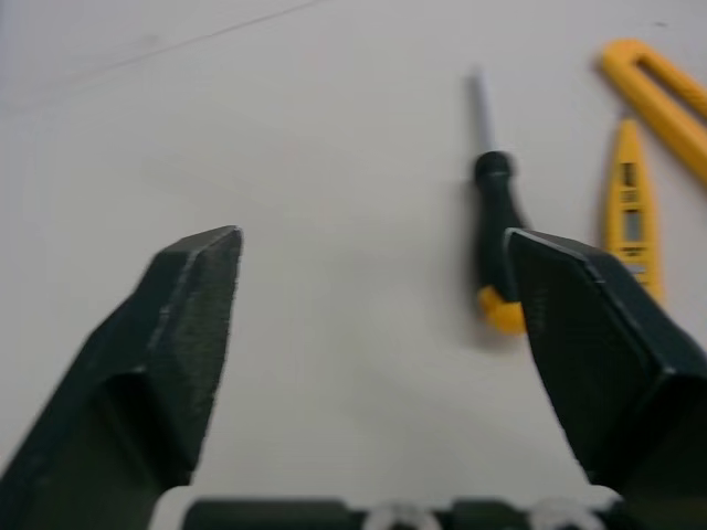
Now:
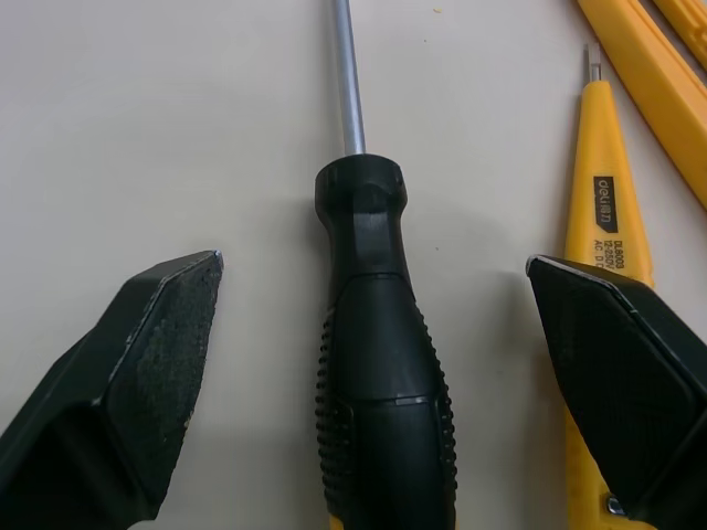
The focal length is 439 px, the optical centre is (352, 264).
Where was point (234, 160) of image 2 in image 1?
[424, 210]
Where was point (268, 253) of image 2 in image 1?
[445, 249]
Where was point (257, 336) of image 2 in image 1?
[442, 284]
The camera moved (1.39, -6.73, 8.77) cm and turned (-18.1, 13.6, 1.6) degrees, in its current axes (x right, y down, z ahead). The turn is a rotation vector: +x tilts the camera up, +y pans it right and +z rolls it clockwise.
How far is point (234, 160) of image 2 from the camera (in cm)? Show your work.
In image 1: (424, 210)
Lens distortion: small
Without the rotation = (424, 210) rotated by (18.1, -13.6, -1.6) degrees = (316, 58)
Disparity in y = 58 - 160 = -102 px
Pixels from centre = 58 - 264 = -206 px
Depth = (focal length · move down - pixels from centre · move ahead) / disparity = (439 · (-6.73) - (-206) · 8.77) / (-102) = (-2954.47 - (-1806.62)) / (-102) = -1147.85 / (-102) = 11.3 cm
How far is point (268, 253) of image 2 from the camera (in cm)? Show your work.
In image 1: (445, 249)
Lens distortion: small
Without the rotation = (445, 249) rotated by (18.1, -13.6, -1.6) degrees = (339, 104)
Disparity in y = 104 - 253 = -149 px
Pixels from centre = 104 - 264 = -160 px
Depth = (focal length · move down - pixels from centre · move ahead) / disparity = (439 · (-6.73) - (-160) · 8.77) / (-149) = (-2954.47 - (-1403.2)) / (-149) = -1551.27 / (-149) = 10.4 cm
